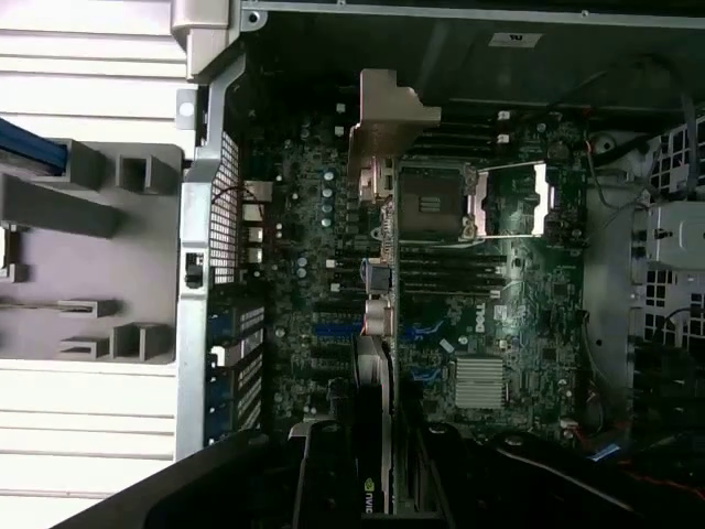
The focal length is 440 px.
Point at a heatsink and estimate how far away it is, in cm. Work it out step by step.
Position in the image: (481, 384)
Endpoints: (479, 356), (479, 408)
Size in pixels = 408 - 356 = 52 px
True size ≈ 4.6 cm
Distance = focal length * true size / size in pixels = 440 * 4.6 / 52 = 38.9 cm
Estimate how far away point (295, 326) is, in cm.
39.0
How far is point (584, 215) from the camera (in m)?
0.387
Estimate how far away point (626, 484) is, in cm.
8.2
